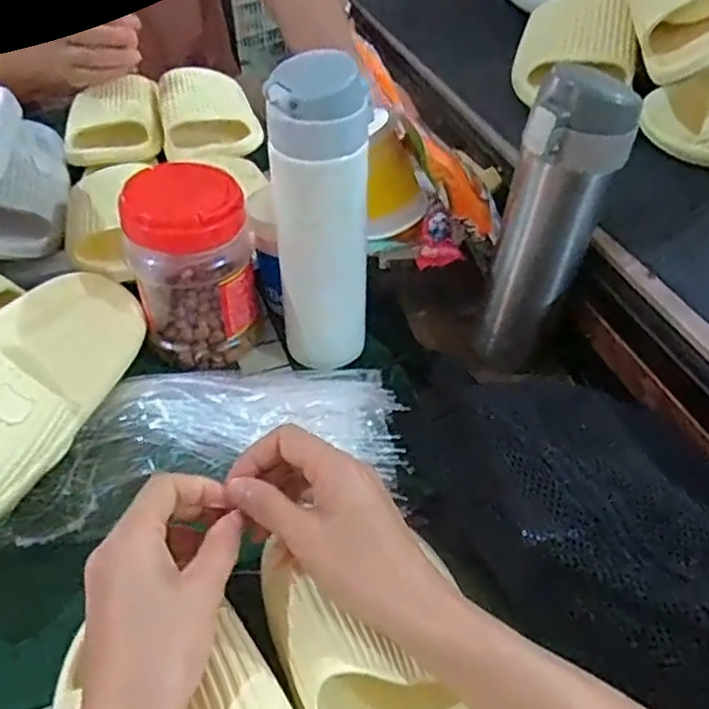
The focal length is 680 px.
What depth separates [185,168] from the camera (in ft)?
1.578

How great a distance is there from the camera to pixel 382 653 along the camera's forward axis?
33.3cm

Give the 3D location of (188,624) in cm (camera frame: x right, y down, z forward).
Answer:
(-7.5, 12.2, 30.7)

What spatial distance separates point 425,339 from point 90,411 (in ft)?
0.876

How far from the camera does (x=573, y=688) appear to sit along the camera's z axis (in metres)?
0.295

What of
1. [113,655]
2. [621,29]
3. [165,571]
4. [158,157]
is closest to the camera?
[113,655]

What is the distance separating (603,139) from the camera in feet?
1.351

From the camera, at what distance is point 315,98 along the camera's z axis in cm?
38.9

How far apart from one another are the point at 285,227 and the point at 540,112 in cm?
17.5

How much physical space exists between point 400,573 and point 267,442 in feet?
0.332

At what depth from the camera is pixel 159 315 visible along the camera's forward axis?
1.693 ft

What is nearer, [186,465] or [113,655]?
[113,655]

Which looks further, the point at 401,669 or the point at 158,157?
the point at 158,157

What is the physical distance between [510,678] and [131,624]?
16.9 cm

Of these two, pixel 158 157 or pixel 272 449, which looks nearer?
pixel 272 449

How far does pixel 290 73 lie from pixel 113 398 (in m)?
0.263

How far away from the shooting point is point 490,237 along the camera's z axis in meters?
0.521

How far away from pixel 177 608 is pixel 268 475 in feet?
0.289

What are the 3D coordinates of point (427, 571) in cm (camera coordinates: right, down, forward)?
(3.5, 10.4, 32.5)

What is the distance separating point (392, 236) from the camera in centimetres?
55.9

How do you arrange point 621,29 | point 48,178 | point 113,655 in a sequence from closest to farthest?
point 113,655
point 621,29
point 48,178

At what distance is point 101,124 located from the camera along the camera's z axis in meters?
0.734

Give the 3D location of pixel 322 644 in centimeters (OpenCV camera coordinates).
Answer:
(-1.5, 14.0, 32.6)
